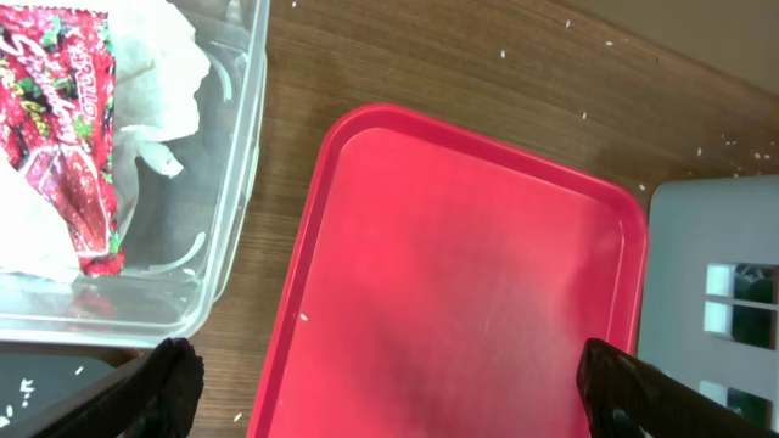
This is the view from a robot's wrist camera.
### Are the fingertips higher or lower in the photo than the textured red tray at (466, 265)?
lower

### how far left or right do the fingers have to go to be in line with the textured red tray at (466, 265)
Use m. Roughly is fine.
0.06 metres to the right

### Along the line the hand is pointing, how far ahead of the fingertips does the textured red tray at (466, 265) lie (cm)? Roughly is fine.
19 centimetres

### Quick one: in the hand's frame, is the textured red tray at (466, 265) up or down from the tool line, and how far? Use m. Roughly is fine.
0.10 metres down

